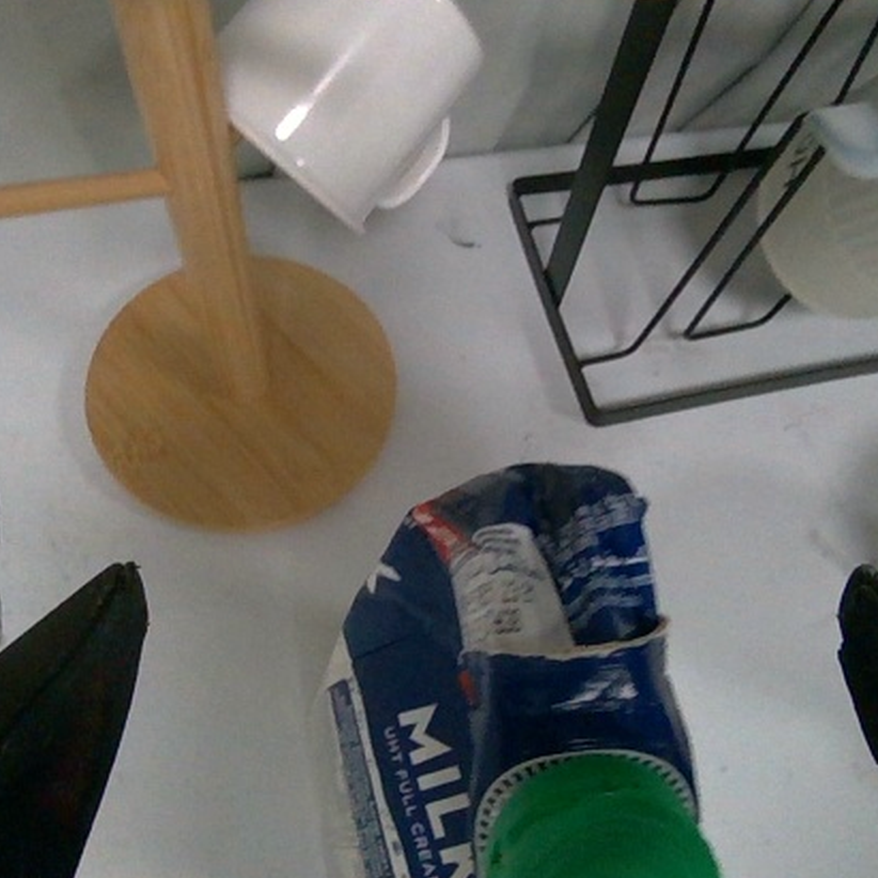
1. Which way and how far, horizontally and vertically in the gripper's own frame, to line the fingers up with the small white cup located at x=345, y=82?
Left by 2.4 cm / up by 2.6 cm.
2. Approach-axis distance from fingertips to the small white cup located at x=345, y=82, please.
Approx. 16.8 cm.
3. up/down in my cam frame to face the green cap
Down.
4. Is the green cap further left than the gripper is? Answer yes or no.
No.
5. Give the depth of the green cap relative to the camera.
Approx. 10.5 cm.
